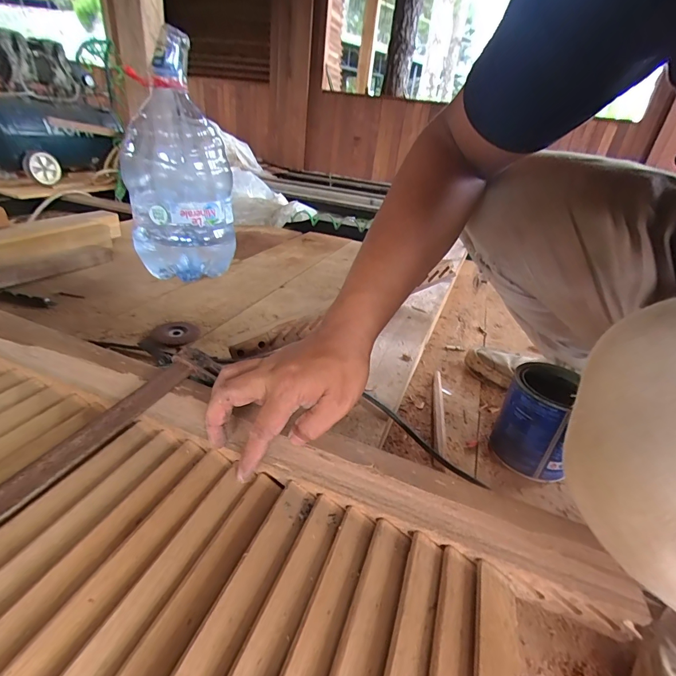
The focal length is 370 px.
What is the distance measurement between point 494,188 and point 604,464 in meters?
0.330

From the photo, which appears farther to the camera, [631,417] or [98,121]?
[98,121]

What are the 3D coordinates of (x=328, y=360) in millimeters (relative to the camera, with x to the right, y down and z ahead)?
(-8, 19, 309)

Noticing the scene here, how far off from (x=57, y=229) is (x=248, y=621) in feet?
3.669

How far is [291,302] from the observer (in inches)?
36.73

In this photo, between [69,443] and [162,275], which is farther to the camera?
[162,275]

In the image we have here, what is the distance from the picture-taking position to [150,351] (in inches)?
26.02

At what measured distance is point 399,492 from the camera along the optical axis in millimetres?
307

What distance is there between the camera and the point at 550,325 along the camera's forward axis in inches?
20.23

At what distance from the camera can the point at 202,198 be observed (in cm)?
103.1

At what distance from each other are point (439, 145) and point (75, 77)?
2.395 meters

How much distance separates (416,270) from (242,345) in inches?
14.41

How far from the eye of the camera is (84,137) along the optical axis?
1.845m

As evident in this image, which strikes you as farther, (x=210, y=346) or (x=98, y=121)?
(x=98, y=121)

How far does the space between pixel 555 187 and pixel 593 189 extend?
34 mm

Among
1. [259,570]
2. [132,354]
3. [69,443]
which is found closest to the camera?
[259,570]

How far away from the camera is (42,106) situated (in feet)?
5.599

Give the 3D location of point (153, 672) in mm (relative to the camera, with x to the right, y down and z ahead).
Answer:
(-100, 181, 202)

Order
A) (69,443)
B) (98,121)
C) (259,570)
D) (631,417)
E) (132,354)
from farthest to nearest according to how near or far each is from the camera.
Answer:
(98,121), (132,354), (69,443), (259,570), (631,417)

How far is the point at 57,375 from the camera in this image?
0.367 m

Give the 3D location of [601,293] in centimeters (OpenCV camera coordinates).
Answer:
(26.6, -4.5, 37.7)

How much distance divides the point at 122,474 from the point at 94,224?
3.289 ft

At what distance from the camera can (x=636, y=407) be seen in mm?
141
